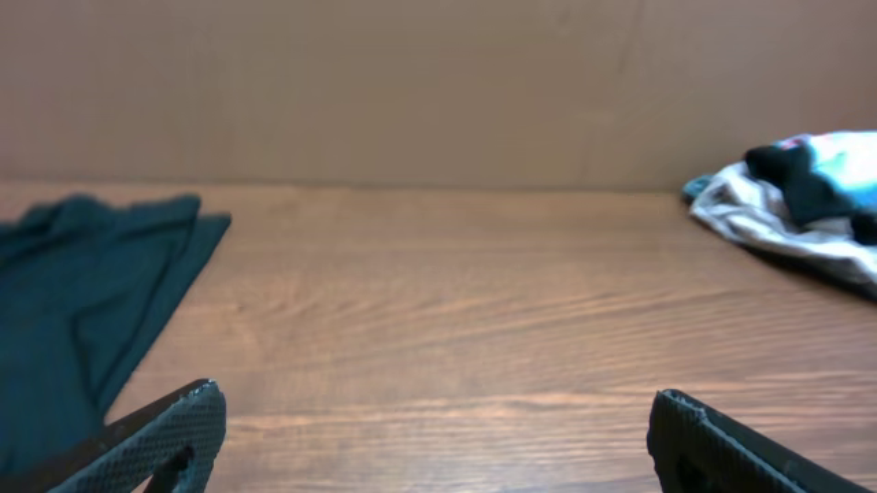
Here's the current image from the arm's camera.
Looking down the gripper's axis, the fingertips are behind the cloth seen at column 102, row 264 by 290 millimeters.
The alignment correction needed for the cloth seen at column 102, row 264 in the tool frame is 315 millimeters left and 123 millimeters down.
